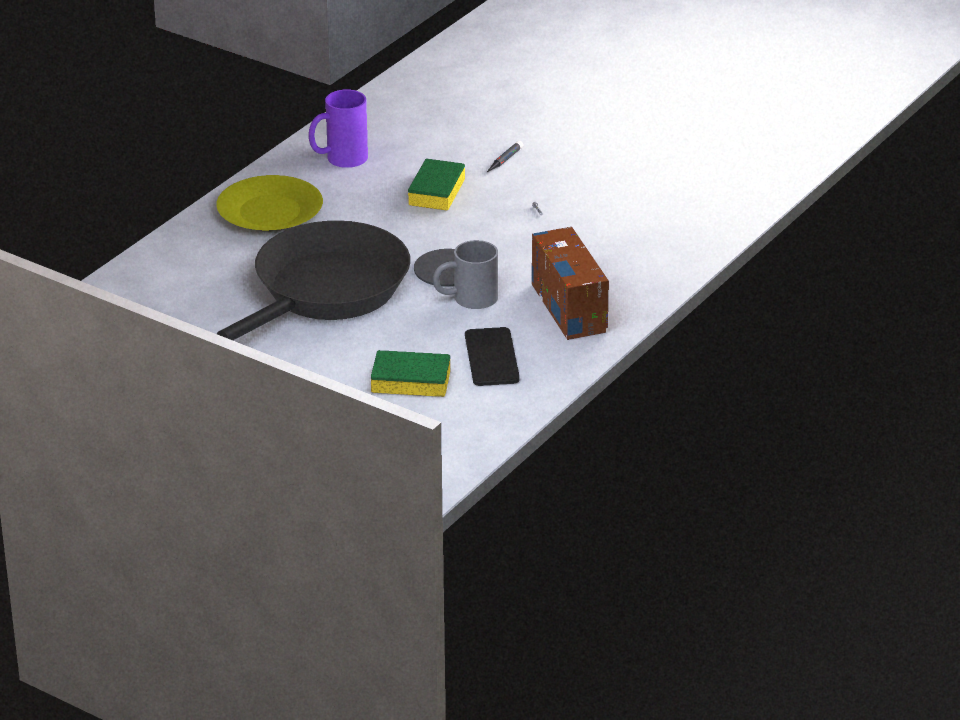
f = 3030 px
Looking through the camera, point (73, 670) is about 4.83 m away.
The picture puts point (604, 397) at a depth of 5.59 m.
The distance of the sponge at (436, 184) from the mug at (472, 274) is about 0.33 m.
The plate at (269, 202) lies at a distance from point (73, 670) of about 0.81 m.
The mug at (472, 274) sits 4.60 m from the camera.
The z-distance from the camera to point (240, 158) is 6.31 m.
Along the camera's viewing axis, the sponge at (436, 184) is 4.88 m out.
